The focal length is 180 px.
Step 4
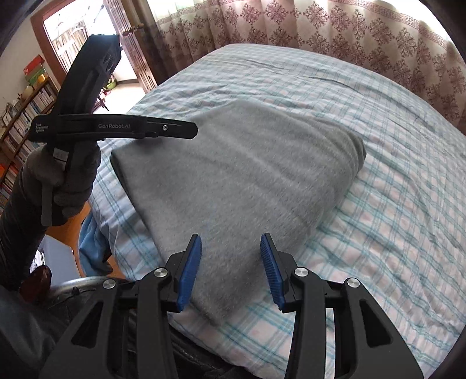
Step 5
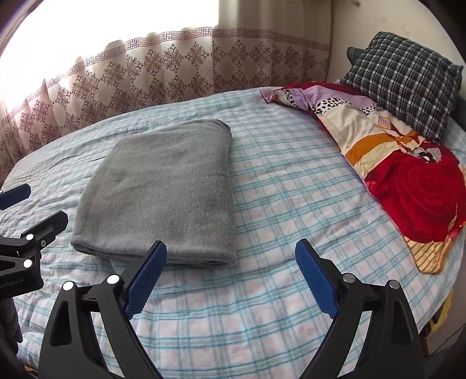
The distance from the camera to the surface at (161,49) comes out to 23 in.
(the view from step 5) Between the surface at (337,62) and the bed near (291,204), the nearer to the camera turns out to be the bed near (291,204).
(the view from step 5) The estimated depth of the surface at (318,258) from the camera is 3 in.
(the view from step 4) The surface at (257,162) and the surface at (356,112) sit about 12 in from each other.
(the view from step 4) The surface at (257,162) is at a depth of 8 in.
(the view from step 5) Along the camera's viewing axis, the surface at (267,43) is 25 in out.
